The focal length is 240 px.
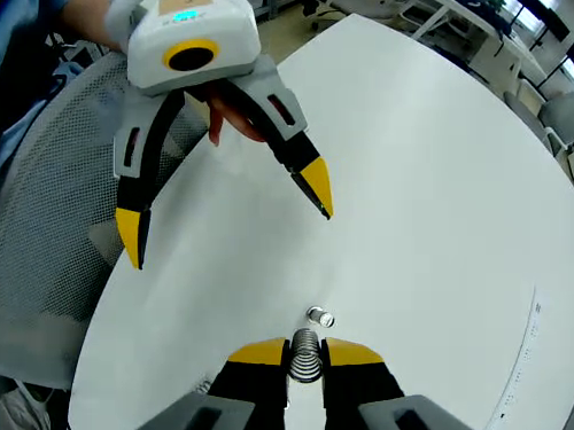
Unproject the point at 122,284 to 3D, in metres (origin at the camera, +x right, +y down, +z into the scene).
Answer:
(-0.190, 0.076, 0.221)

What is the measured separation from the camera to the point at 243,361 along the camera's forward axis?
0.078m

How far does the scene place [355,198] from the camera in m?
0.267

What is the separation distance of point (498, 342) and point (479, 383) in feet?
0.221

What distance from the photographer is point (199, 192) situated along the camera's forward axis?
26.1 centimetres

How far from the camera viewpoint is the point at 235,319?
21.9 cm

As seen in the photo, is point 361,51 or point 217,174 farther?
point 361,51

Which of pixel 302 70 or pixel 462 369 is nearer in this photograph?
pixel 462 369

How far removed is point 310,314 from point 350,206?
125mm

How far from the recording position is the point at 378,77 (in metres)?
0.346

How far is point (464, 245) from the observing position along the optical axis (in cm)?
25.4

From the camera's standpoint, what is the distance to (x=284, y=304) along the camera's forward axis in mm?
227

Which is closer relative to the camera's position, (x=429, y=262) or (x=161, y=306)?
(x=161, y=306)

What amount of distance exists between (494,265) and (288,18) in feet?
8.010

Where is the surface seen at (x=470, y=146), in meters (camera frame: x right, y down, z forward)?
(0.307, -0.123, 0.312)

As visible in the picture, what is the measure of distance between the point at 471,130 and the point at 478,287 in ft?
0.928

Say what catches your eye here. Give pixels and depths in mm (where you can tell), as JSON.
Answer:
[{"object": "mesh chair", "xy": [49, 205]}, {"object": "spring", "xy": [305, 357], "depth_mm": 94}]

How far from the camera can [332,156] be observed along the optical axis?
284mm
